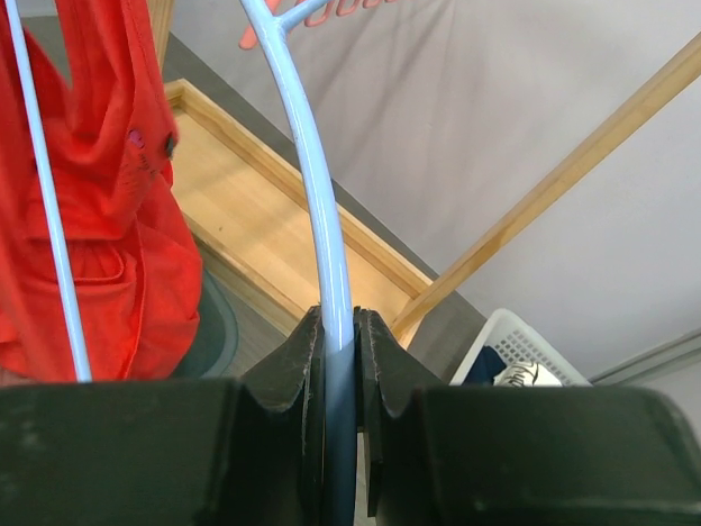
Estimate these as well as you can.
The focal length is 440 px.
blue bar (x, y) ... x=315, y=163
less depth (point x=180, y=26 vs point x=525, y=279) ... point x=525, y=279
